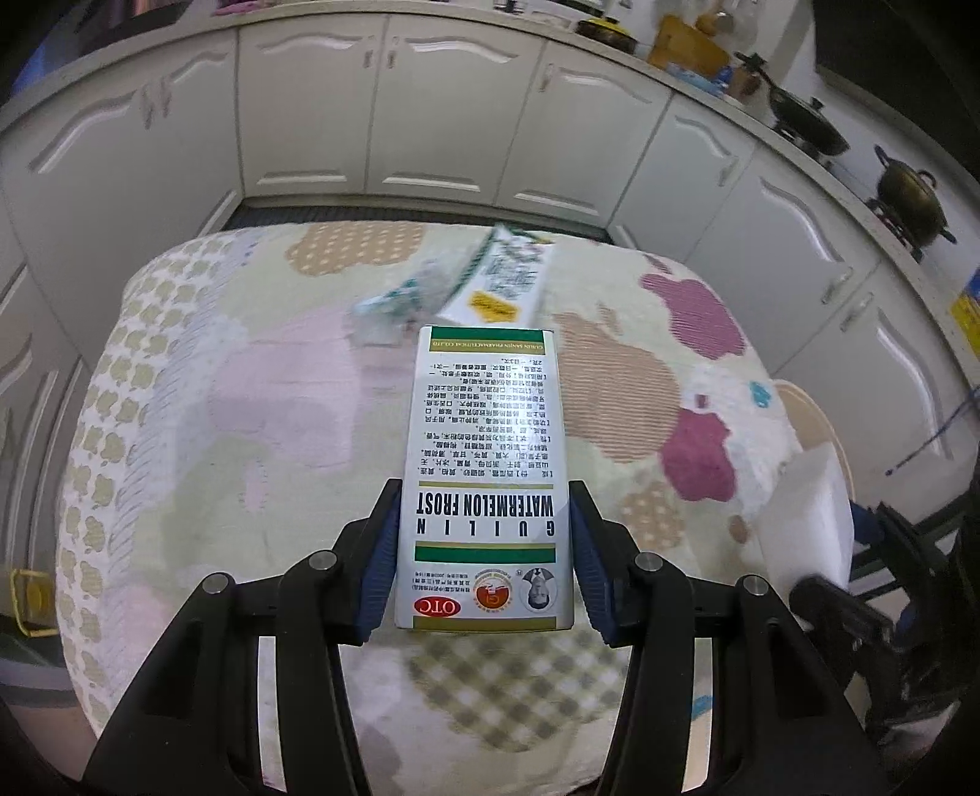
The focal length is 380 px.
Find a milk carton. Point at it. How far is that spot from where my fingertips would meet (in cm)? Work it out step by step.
Where the fingertips would meet: pixel (484, 500), depth ≈ 13.1 cm
Milk carton: pixel (503, 288), depth ≈ 21.3 cm
Forward = object depth - fingertip depth = 21.3 - 13.1 = 8.2 cm
Right of the fingertips ≈ 1.1 cm
Down from the fingertips ≈ -10.1 cm
Straight-line distance = √(forward² + right² + down²) = √(8.2² + 1.1² + (-10.1)²) = 13.1 cm
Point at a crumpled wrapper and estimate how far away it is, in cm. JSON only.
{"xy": [392, 304], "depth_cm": 20.3}
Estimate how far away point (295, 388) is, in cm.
19.3
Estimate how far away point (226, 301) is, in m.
0.212
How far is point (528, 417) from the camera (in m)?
0.121
